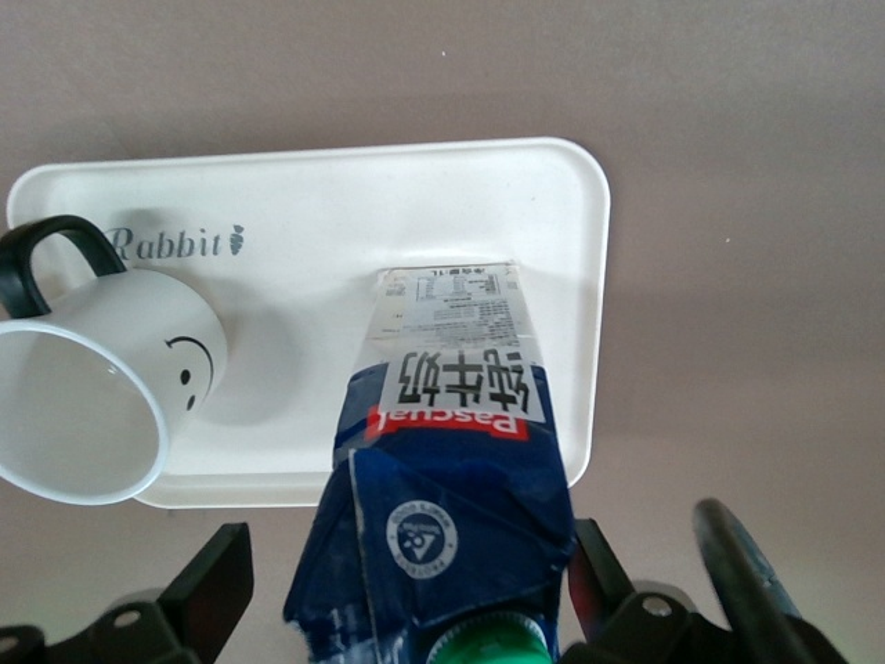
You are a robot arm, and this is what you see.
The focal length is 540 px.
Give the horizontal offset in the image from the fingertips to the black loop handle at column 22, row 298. 16.4cm to the left.
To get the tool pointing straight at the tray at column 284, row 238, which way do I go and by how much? 7.3cm to the left, 9.6cm up.
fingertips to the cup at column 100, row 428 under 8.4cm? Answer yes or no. No.
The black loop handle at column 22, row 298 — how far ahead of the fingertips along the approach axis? 6.5cm.
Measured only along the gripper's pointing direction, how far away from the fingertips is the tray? 13.1cm.
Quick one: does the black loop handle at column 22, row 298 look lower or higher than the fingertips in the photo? Higher.
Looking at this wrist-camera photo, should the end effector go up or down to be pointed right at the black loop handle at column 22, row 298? Up.
